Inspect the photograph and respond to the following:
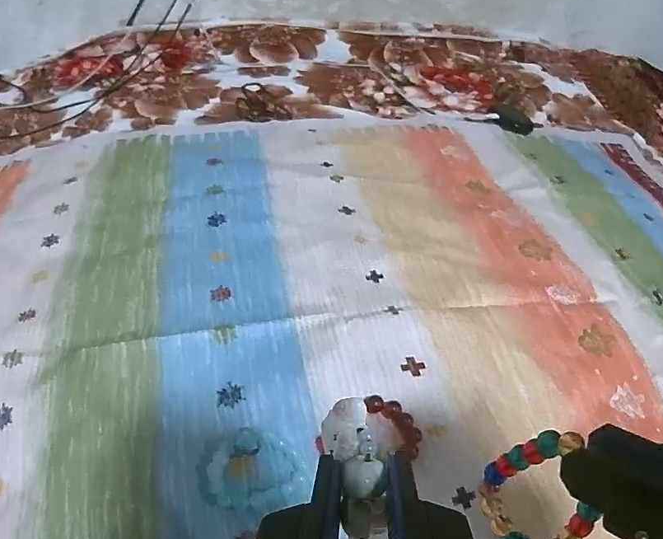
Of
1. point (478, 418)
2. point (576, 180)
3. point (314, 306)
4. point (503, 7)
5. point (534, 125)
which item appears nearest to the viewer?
point (478, 418)

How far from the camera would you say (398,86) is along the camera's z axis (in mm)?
853

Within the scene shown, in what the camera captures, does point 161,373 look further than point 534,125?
No

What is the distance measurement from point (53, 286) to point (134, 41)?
0.650 meters

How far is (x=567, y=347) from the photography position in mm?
420

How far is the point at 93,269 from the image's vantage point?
0.463 metres

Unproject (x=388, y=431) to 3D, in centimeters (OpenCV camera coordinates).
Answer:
(4.0, 11.4, 34.3)

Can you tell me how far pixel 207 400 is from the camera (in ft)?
1.170

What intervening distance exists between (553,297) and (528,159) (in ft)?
1.084

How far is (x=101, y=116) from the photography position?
0.736 m

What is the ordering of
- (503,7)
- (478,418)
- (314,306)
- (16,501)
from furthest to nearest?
(503,7) → (314,306) → (478,418) → (16,501)

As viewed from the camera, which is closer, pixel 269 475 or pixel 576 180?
pixel 269 475

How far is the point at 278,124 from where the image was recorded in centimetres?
73.8

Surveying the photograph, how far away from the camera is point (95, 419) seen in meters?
0.332

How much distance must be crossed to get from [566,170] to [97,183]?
66.5cm

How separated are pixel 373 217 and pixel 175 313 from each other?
24.0 centimetres

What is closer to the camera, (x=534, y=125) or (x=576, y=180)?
(x=576, y=180)

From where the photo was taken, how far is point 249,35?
900mm

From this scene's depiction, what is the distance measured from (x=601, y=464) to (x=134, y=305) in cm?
39.9

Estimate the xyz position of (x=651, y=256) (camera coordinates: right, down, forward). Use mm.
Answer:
(410, -30, 563)

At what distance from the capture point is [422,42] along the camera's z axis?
943 mm

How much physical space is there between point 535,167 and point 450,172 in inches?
5.96

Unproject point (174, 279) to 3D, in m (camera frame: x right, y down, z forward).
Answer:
(-0.147, 0.007, 0.459)
